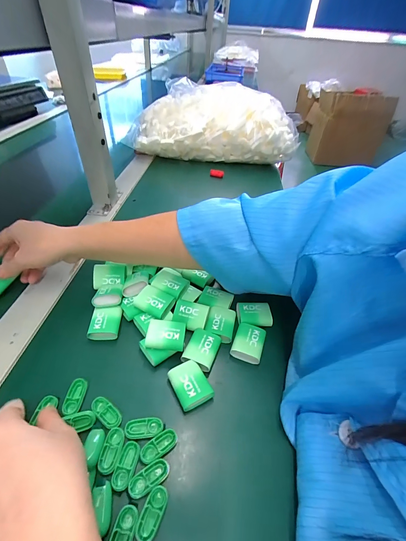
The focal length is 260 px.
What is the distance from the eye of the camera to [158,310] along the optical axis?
320 millimetres

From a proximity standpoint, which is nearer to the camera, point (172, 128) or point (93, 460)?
point (93, 460)

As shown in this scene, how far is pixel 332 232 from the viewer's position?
0.213m

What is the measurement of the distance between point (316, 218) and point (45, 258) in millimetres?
303

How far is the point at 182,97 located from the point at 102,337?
26.32 inches

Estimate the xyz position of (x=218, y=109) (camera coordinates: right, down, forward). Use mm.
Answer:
(41, -426, 699)

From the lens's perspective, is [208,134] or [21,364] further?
[208,134]

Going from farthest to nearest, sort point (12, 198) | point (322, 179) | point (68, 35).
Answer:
point (12, 198)
point (68, 35)
point (322, 179)

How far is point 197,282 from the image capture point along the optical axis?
1.257 feet

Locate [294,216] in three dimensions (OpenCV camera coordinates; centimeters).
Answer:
(8.4, -4.9, 24.4)

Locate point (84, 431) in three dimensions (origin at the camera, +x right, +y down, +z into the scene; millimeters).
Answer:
(-108, 147, 241)

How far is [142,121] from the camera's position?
67.2 cm

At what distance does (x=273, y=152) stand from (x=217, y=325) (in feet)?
1.836

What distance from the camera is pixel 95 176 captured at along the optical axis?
481mm

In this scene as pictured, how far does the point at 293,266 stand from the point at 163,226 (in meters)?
0.149

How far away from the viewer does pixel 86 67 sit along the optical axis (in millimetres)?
374

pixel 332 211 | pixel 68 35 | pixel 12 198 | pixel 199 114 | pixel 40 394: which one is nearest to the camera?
pixel 332 211

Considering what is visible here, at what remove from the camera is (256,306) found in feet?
1.156

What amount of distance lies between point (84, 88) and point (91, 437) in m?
0.454

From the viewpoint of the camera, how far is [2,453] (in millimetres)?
162

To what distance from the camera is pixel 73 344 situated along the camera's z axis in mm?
314

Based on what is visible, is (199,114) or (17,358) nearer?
(17,358)
